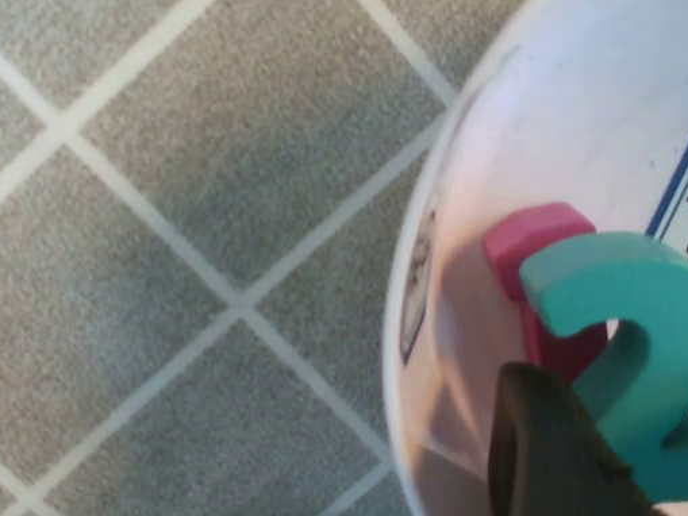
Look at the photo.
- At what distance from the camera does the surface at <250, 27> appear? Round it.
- About 13 cm.
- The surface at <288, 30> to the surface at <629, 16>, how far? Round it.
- About 5 cm.
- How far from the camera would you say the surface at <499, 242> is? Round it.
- About 12 cm.
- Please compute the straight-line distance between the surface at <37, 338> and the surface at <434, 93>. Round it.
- About 7 cm.
